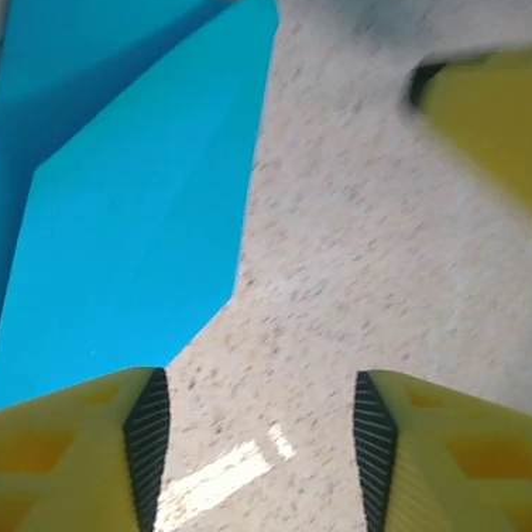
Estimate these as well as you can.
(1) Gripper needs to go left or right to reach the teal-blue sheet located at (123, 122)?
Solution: Left for the teal-blue sheet located at (123, 122).
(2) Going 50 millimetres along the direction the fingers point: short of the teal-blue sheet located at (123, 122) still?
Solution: yes
